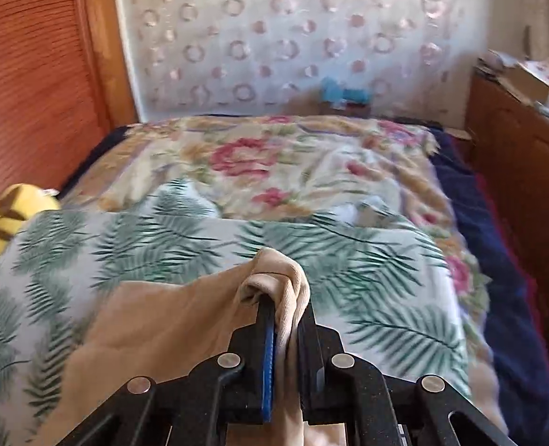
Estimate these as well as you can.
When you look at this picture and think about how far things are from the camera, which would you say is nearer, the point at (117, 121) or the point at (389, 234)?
The point at (389, 234) is nearer.
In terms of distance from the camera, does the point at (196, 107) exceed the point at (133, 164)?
yep
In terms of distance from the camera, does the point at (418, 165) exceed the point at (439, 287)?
yep
